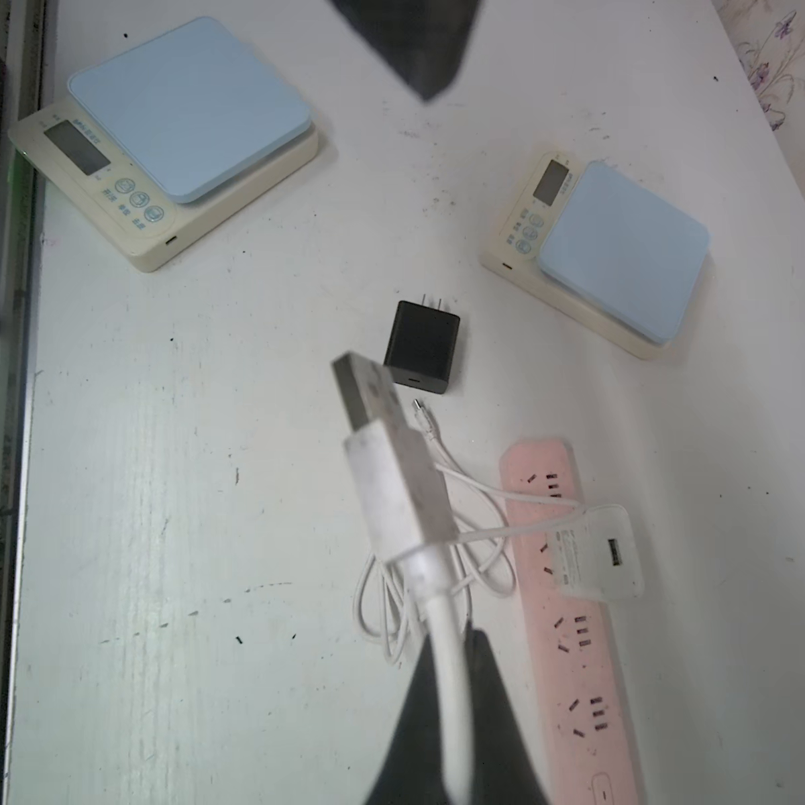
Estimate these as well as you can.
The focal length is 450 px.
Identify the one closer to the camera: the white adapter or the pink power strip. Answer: That's the white adapter.
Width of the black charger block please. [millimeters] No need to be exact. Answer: I'd put it at 46 millimetres.
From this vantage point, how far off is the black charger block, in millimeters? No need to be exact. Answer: Somewhere near 317 millimetres.
